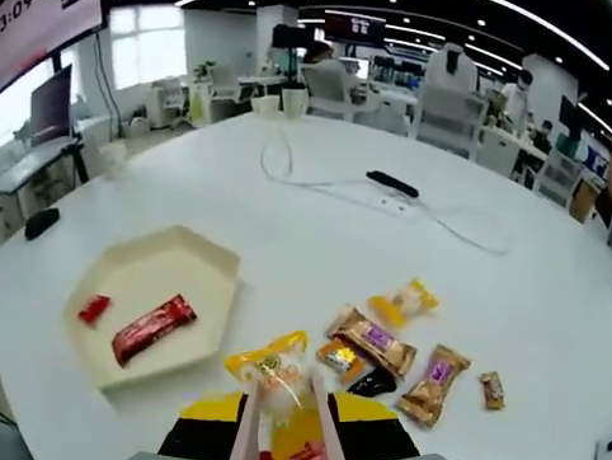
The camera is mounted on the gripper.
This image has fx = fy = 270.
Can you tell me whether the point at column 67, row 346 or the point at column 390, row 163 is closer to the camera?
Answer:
The point at column 67, row 346.
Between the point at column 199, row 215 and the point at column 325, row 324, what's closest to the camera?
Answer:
The point at column 325, row 324.
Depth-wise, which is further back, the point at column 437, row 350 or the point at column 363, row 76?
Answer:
The point at column 363, row 76.
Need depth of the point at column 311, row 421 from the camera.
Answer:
Approximately 10.6 cm.
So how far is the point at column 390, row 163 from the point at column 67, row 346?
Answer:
Approximately 72.2 cm.
